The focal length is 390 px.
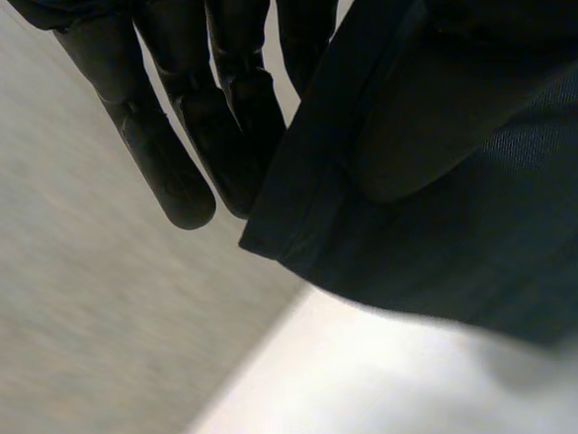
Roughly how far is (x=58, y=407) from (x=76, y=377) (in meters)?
0.039

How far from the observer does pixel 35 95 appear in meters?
0.496

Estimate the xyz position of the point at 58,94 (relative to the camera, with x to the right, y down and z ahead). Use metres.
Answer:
(-0.301, -0.160, 0.507)

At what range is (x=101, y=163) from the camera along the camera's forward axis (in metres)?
0.521

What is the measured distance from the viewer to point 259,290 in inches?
23.38

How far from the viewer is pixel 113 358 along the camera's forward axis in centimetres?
50.4

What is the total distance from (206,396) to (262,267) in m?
0.196

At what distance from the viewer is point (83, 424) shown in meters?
0.484

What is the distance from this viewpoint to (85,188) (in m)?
0.510

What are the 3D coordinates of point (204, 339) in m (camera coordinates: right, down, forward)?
(-0.122, 0.176, 0.553)

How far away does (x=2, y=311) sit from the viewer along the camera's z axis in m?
0.462

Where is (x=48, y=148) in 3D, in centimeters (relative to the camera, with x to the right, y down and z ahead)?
(-30.8, -8.7, 49.7)

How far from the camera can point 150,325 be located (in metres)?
0.527

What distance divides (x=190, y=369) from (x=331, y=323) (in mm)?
233

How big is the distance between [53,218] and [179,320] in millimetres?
210

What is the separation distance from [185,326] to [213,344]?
5.0cm

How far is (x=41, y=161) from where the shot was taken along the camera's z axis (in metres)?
0.492

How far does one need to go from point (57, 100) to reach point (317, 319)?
1.436 ft
